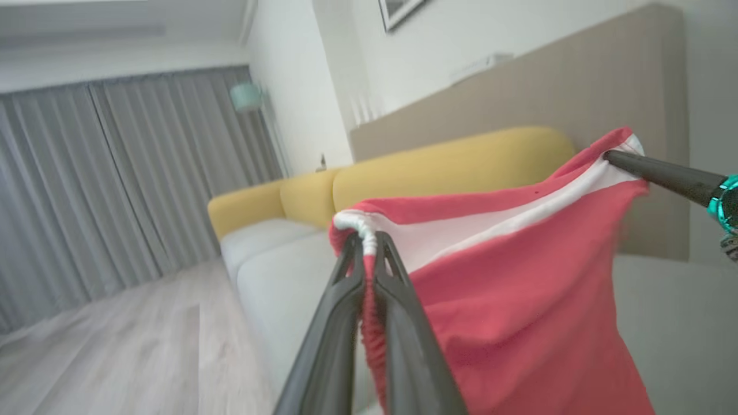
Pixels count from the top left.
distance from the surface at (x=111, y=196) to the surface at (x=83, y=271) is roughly 78.0 cm
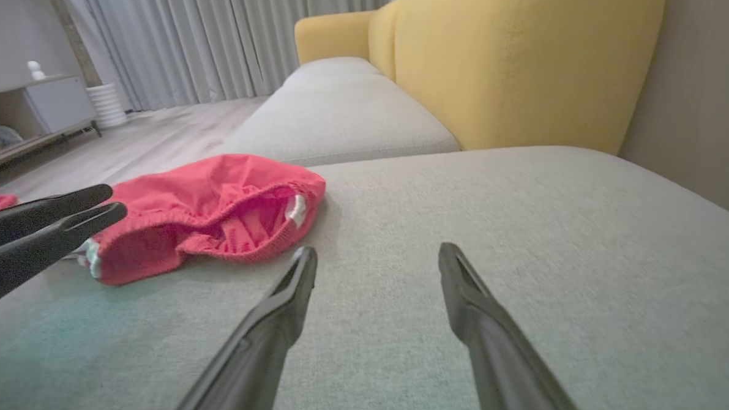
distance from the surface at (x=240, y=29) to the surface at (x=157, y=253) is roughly 373.8 cm
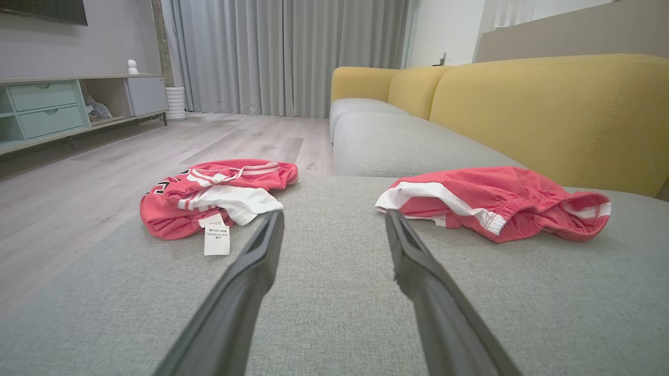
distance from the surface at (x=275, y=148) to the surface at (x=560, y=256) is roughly 197.9 cm
